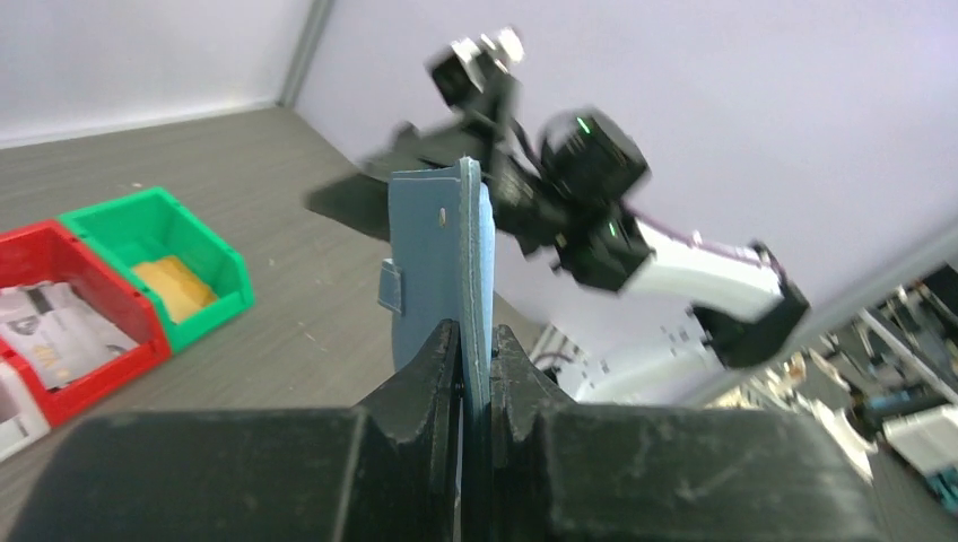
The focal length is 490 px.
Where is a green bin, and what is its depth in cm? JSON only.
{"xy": [138, 228], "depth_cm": 59.9}
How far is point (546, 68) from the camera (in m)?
0.789
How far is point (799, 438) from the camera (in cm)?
3.3
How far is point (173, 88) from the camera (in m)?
0.780
